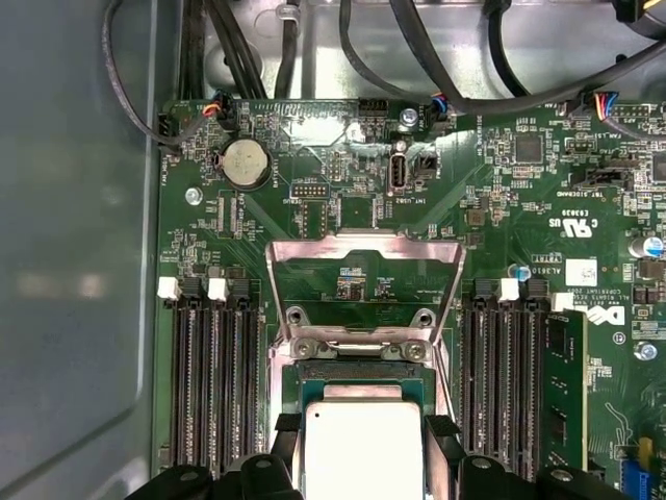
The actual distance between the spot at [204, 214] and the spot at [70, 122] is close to 64 mm.
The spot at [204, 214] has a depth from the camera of 182 mm.
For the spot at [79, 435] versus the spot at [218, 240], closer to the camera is the spot at [79, 435].
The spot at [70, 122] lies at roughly 129 mm from the camera.
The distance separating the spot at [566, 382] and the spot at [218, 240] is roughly 151 mm.
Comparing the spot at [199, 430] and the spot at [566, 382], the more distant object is the spot at [199, 430].
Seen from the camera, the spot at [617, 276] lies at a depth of 174 mm.
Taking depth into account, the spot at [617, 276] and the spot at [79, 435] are 215 mm apart.
